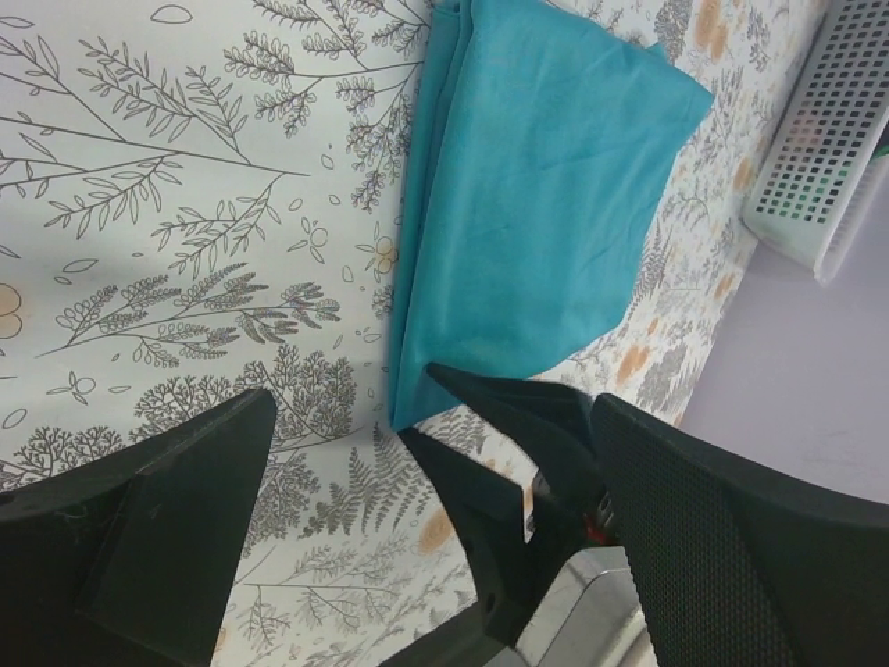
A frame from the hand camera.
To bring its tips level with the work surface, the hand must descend 3.7 inches.
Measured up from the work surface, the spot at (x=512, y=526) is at 3.5 inches.
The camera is 6.9 inches above the work surface.
